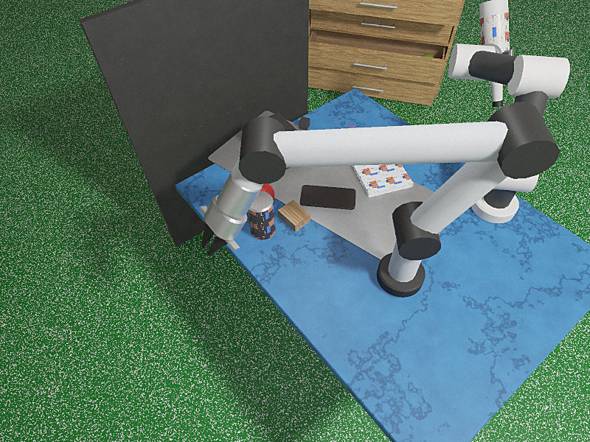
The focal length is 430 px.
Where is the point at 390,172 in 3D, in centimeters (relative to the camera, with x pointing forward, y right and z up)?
(122.1, 27.1, 13.7)

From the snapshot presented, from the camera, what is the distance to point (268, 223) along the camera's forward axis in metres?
1.056

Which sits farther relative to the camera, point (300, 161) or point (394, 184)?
point (394, 184)

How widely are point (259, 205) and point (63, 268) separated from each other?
1190mm

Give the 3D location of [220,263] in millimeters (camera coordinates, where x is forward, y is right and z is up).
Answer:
(1791, -312, -177)

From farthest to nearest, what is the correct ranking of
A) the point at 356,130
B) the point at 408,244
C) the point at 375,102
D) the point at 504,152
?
the point at 375,102 > the point at 408,244 > the point at 356,130 > the point at 504,152

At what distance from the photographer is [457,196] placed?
75.7cm

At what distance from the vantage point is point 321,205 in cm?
116.0

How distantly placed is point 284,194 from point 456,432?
694 mm

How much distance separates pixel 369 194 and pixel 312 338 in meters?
0.438

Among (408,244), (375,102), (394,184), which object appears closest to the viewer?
(408,244)

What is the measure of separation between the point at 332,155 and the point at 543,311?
0.641 meters

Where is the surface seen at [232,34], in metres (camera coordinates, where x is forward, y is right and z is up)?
(1.357, -0.197, 0.587)

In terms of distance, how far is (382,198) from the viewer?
3.877 feet

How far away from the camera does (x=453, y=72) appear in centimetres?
112.5

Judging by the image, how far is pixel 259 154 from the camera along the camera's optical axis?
725 millimetres

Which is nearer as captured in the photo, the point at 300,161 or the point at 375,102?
the point at 300,161

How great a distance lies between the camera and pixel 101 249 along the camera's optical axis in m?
1.844

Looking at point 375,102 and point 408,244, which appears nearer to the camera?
point 408,244

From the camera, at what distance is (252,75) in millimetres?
1514

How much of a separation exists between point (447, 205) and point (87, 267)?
5.049 feet

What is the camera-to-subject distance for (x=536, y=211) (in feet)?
3.766

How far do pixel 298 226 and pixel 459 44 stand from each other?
631 millimetres
